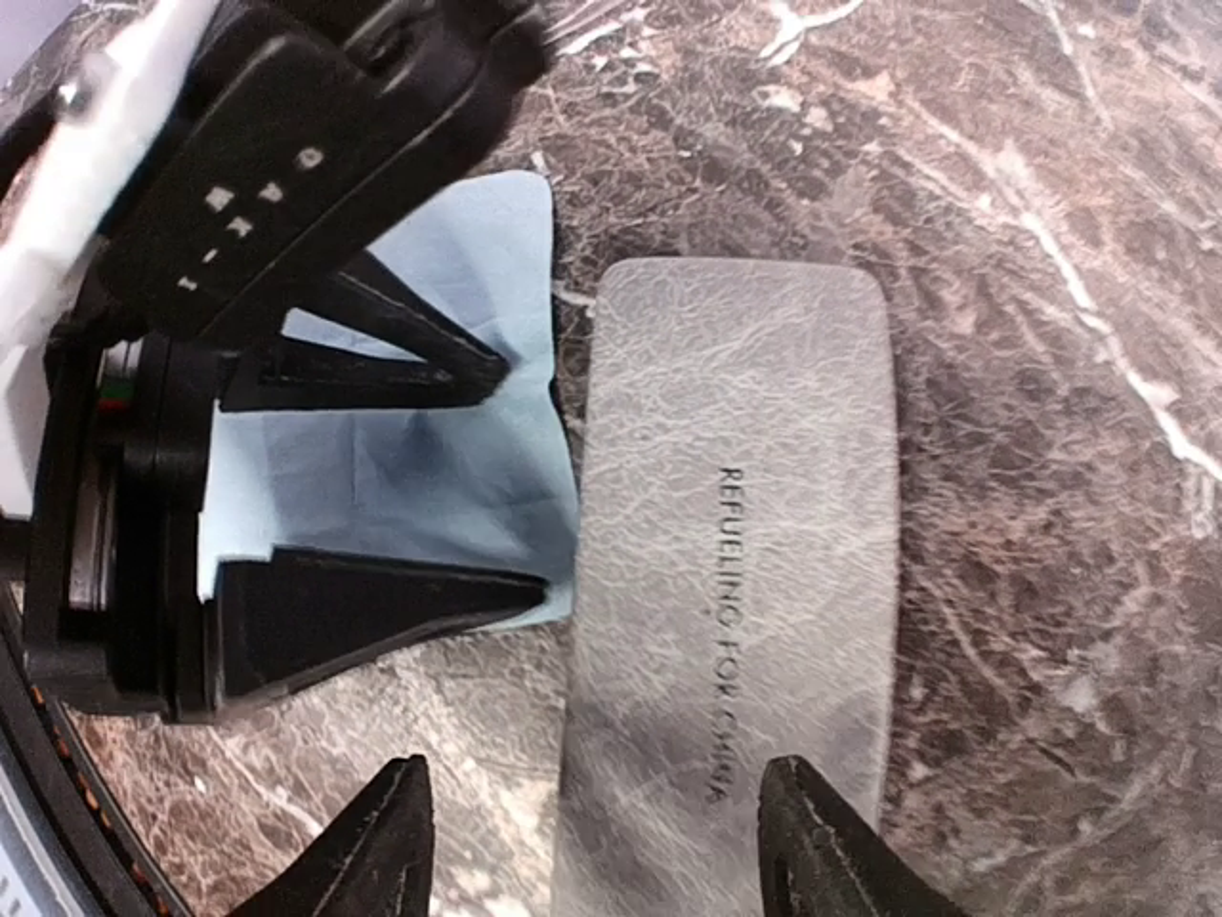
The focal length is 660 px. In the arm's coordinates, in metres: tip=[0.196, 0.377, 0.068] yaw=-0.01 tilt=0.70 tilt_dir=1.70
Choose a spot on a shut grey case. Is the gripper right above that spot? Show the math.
Shut grey case: pixel (736, 574)
Where the gripper would land: (611, 758)
Gap right in the picture ≈ 0.025 m
Gap up in the picture ≈ 0.036 m
Picture right, in the arm's axes = (cos(yaw), sin(yaw)) = (cos(-0.01), sin(-0.01)) = (1.000, -0.010)
Picture up, in the arm's axes = (-sin(yaw), cos(yaw)) = (0.010, 1.000)
Move = gap right * picture right + gap up * picture up = 0.025 * (1.000, -0.010) + 0.036 * (0.010, 1.000) = (0.025, 0.036) m
Target = tip + move = (0.196, 0.377) + (0.025, 0.036) = (0.221, 0.413) m
Length of the move = sqrt(0.025^2 + 0.036^2) = 0.044 m
Lined up (within 0.02 m)? 0.044 >= 0.02, so no
